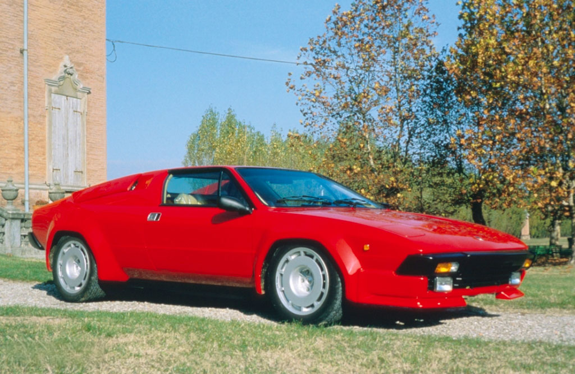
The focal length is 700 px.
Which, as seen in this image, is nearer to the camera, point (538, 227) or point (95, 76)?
point (95, 76)

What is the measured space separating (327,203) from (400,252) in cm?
149

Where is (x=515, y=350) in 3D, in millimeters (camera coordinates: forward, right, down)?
(4961, 1617, 1159)

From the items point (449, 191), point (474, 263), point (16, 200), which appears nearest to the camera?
point (474, 263)

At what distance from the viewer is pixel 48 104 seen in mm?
22172

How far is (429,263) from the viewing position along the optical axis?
5.65 meters

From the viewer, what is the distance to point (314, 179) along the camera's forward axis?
7672mm

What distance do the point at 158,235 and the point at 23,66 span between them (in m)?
16.2

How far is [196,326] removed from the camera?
5.68 metres

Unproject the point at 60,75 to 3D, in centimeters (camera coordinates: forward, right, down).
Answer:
(2262, -734, -361)

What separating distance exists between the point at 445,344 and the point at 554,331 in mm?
1510

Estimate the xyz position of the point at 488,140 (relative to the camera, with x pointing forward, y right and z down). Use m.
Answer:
(22.77, 6.54, -1.53)

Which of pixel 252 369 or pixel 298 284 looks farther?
pixel 298 284

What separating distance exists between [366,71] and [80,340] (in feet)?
66.7

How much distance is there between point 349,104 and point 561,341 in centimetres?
1876

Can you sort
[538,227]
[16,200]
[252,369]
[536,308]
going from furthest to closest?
[538,227] > [16,200] > [536,308] > [252,369]

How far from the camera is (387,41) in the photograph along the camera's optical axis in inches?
967

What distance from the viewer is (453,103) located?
26.8m

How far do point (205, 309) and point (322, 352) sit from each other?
9.19 ft

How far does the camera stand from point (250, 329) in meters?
5.63

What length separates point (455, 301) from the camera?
5906 millimetres

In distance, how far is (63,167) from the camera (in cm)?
2262

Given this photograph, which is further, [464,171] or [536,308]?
[464,171]
